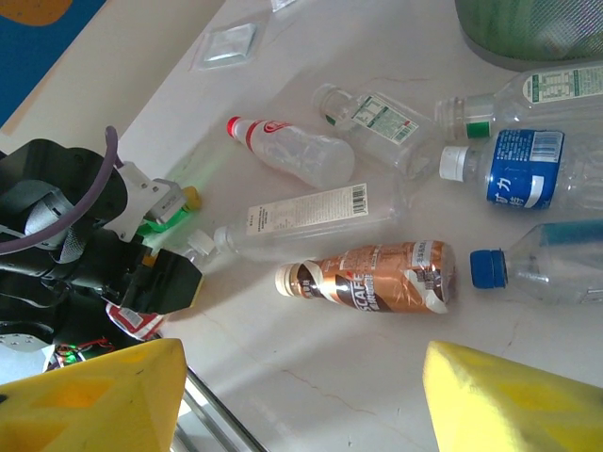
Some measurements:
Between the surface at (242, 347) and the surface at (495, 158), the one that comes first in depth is the surface at (495, 158).
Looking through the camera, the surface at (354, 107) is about 38 cm away.
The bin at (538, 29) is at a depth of 33 cm.
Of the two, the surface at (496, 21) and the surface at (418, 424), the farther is the surface at (496, 21).
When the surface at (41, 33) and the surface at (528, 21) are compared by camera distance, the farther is the surface at (41, 33).
